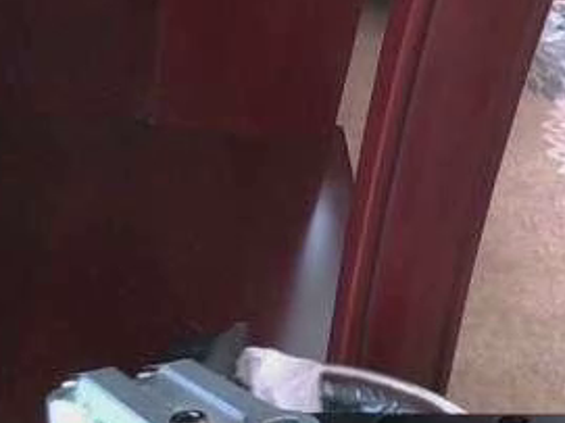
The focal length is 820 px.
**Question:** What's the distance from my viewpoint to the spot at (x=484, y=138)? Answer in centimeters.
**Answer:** 40.4cm

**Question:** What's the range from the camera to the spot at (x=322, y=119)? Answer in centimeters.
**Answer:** 82.2cm

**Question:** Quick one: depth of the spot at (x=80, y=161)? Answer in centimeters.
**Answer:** 76.8cm

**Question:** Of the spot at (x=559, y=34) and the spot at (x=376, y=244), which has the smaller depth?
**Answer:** The spot at (x=376, y=244)

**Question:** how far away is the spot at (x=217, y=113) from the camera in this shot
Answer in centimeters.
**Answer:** 81.1cm

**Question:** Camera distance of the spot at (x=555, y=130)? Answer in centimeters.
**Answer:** 105.7cm

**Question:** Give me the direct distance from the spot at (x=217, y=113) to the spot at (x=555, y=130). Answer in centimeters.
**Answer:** 49.4cm

